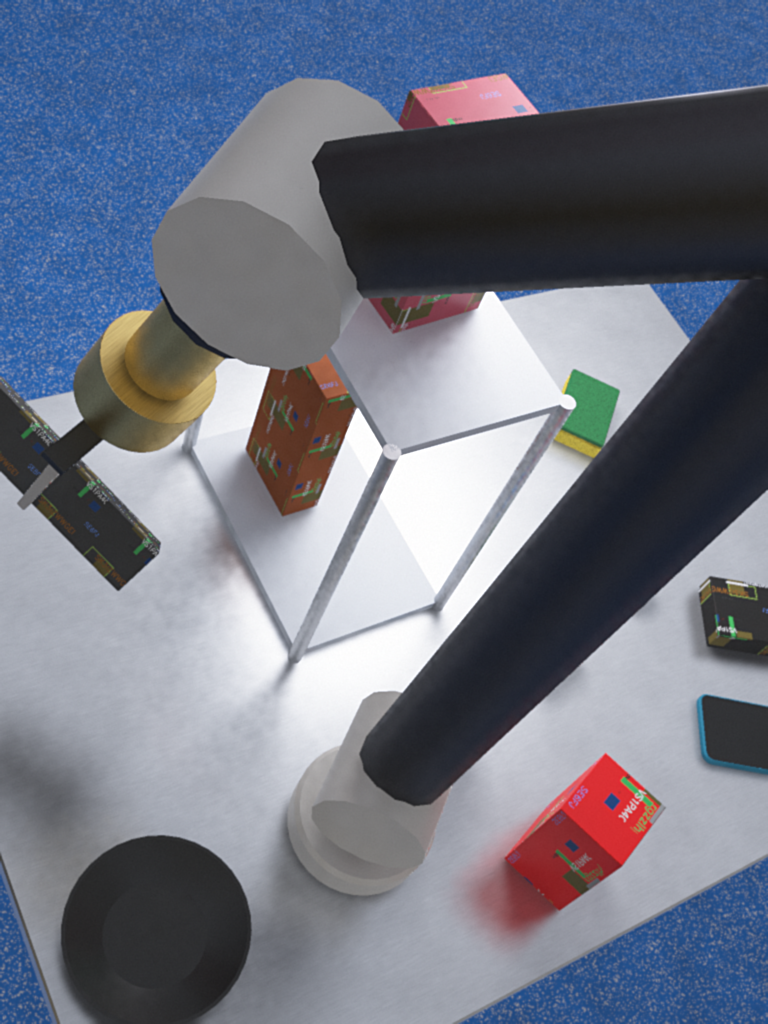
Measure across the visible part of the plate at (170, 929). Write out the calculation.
True size ~ 14.2 cm
Endpoints: (61, 929), (251, 929)
Size in pixels = 251 - 61 = 190 px
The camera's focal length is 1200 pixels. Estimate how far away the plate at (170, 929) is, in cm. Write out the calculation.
Distance from the camera = focal length * true size / size in pixels = 1200 * 14.2 / 190 = 89.7 cm
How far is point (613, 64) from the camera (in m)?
3.039
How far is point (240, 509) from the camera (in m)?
1.149
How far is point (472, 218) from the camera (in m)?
0.479
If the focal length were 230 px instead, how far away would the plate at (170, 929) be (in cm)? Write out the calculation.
Distance from the camera = focal length * true size / size in pixels = 230 * 14.2 / 190 = 17.2 cm
